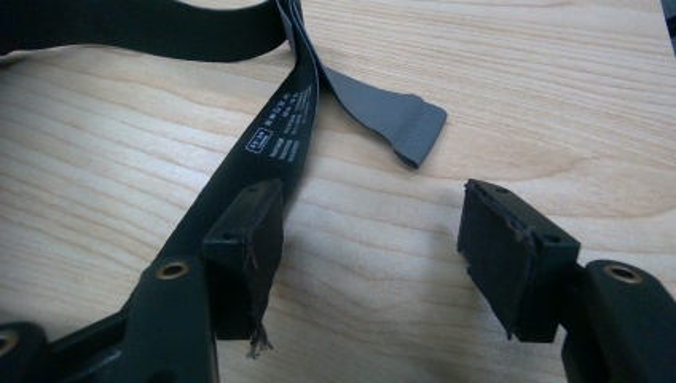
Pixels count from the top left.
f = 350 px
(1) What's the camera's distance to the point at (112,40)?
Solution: around 15.1 cm
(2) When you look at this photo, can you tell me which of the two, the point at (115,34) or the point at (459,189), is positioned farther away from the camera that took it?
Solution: the point at (115,34)
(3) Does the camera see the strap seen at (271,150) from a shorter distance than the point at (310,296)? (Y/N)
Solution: N
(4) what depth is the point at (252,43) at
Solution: around 14.3 cm
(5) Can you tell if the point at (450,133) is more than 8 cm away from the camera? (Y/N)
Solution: Y
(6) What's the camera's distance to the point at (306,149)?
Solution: around 12.3 cm
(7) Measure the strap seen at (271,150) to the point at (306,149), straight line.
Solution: around 1.3 cm
